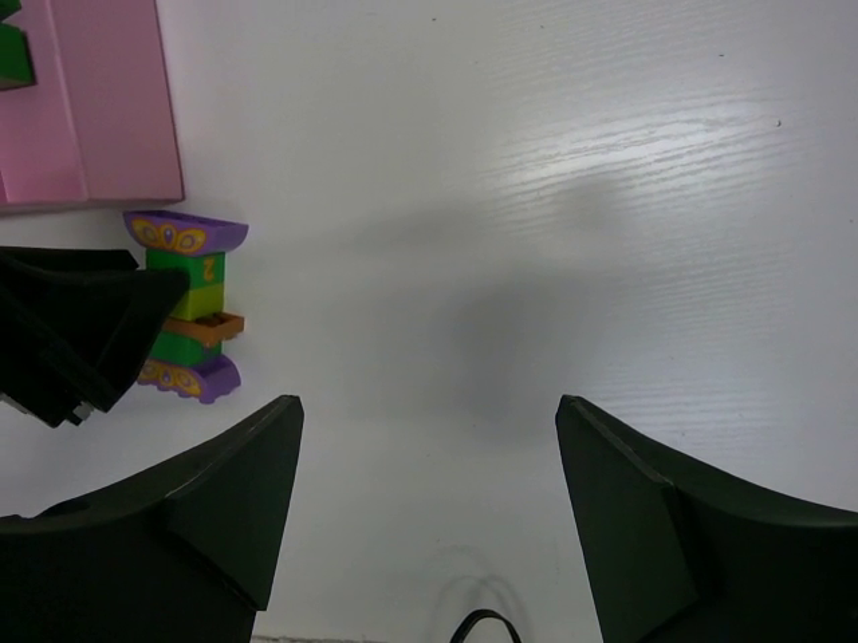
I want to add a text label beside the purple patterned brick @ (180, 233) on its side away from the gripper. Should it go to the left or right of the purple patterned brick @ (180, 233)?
left

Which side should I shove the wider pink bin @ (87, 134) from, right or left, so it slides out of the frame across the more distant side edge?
left

